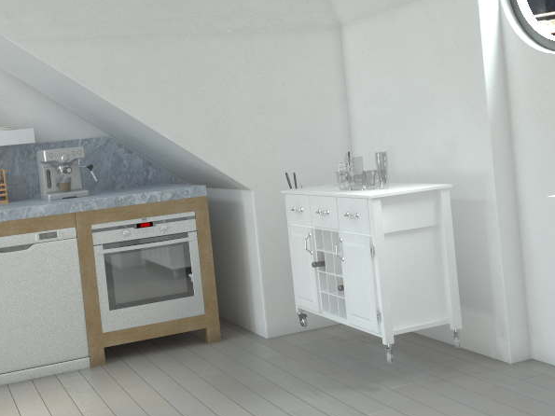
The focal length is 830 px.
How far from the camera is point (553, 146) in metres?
3.82

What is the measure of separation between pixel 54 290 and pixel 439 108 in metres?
2.37

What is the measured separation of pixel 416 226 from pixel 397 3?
1347mm

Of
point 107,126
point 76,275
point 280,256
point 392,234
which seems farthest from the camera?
point 107,126

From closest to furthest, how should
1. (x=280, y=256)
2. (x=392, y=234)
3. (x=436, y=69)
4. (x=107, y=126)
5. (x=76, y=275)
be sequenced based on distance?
(x=392, y=234) < (x=436, y=69) < (x=76, y=275) < (x=280, y=256) < (x=107, y=126)

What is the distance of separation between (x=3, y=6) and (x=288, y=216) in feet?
6.33

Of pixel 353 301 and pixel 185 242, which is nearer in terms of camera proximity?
pixel 353 301

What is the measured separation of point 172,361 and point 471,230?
1.84 meters

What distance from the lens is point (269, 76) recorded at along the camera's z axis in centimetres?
502

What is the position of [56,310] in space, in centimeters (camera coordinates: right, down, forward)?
(-126, 58, 472)

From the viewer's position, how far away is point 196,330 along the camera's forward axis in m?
5.48

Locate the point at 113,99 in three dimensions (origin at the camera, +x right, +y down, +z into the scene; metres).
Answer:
(-0.93, -0.62, 4.64)

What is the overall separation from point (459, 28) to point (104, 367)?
2711mm

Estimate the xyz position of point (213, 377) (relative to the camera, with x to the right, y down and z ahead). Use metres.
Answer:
(-0.34, 0.88, 4.38)

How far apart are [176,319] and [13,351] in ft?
3.12

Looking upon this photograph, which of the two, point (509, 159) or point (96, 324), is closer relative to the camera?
point (509, 159)

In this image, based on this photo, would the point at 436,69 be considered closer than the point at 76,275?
Yes

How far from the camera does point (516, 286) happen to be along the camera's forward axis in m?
4.11

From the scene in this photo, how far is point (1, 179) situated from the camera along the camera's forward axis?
5.45 meters

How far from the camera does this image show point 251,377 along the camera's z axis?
4.31 m

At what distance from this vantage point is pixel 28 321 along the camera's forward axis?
466cm

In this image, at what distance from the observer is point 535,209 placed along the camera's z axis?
157 inches

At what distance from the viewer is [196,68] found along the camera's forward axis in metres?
4.83
